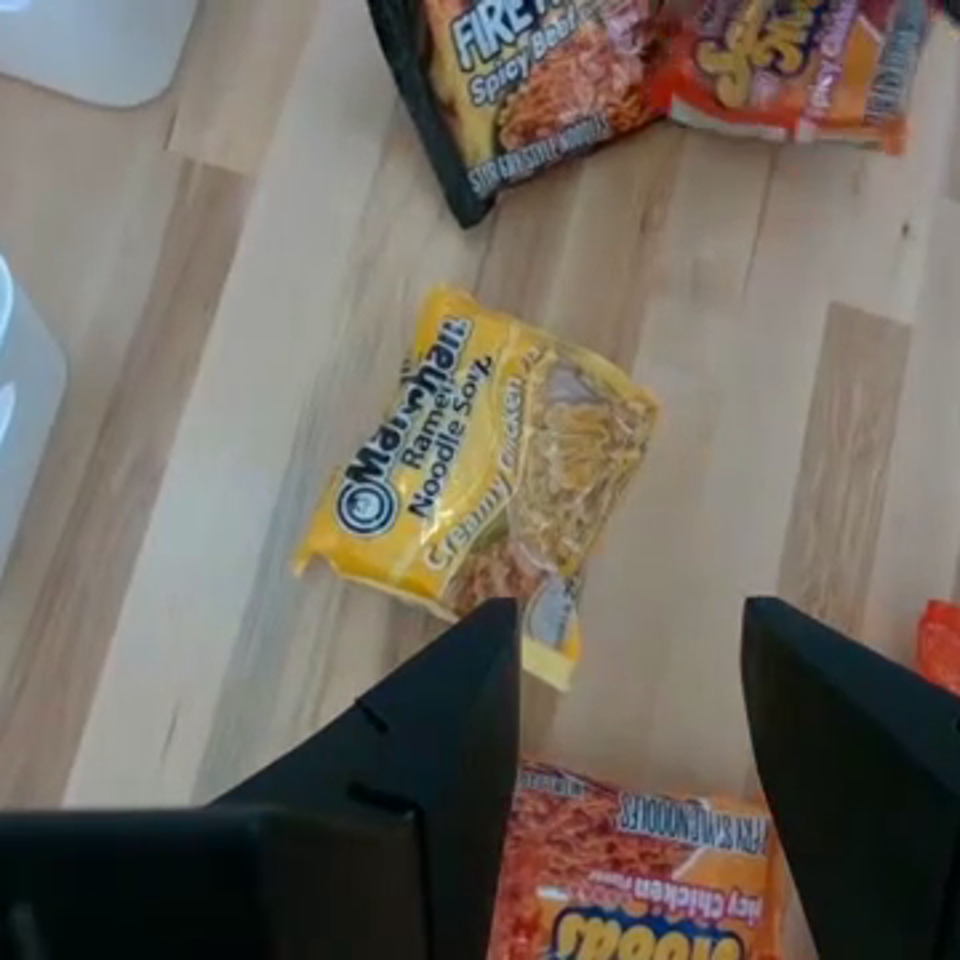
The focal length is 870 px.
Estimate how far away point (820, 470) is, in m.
0.405
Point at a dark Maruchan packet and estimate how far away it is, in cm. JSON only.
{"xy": [518, 70], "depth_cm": 35.6}
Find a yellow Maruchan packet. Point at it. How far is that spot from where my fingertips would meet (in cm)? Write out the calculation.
Where the fingertips would meet: at (632, 639), depth ≈ 11.0 cm
Yellow Maruchan packet: at (470, 497), depth ≈ 32.8 cm
Ahead = object depth − fingertip depth = 32.8 − 11.0 = 21.8 cm
Right of the fingertips ≈ -4.1 cm
Down from the fingertips ≈ -1.6 cm
Distance = √(ahead² + right² + down²) = √(21.8² + (-4.1)² + (-1.6)²) = 22.2 cm
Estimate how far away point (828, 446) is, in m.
0.407
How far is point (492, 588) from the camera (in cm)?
32.6
